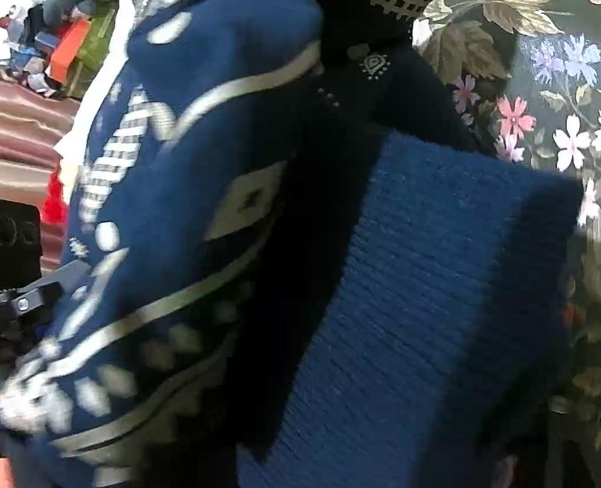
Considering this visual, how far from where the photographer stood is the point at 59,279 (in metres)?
0.127

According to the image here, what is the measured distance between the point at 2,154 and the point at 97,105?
4.553 ft

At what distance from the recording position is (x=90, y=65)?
4.148 feet

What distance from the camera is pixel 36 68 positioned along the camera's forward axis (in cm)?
134.5

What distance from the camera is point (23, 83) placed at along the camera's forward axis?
1.411 metres

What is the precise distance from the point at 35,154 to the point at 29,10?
781 millimetres

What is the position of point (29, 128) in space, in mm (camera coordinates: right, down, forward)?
(-1418, -599, 1450)

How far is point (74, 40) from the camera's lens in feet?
3.857

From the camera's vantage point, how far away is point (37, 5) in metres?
1.037

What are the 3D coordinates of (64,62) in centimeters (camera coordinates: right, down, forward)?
(-98.9, -77.0, 116.1)

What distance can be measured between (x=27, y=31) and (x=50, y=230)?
3.308 ft

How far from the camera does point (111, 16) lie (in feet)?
4.163

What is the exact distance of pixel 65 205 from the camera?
65.5 centimetres

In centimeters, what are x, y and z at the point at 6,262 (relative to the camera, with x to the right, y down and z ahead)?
(-19.8, 1.7, 18.7)

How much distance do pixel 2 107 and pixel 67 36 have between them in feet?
2.025

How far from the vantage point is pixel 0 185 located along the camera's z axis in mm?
1359
